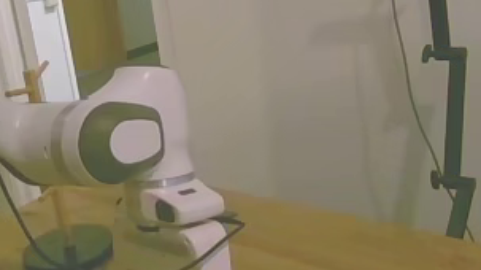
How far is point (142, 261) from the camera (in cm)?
76.0
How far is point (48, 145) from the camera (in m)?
0.653
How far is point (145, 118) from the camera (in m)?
0.657
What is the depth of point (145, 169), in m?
0.665
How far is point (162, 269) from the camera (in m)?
0.724
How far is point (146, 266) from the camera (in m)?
0.752
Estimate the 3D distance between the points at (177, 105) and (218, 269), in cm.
18.6
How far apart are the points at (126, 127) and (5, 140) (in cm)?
14.2
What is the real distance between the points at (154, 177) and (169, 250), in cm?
8.6
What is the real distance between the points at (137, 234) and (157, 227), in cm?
6.4
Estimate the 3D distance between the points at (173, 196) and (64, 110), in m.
0.151
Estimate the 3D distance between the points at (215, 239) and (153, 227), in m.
0.083
